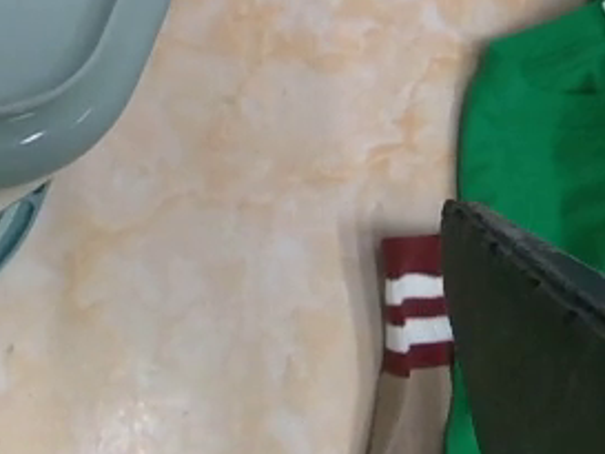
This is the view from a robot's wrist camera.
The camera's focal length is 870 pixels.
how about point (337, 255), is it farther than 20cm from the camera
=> yes
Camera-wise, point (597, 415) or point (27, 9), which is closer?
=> Looking at point (597, 415) and point (27, 9), what sits nearer the lens is point (597, 415).
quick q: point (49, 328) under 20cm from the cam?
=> no
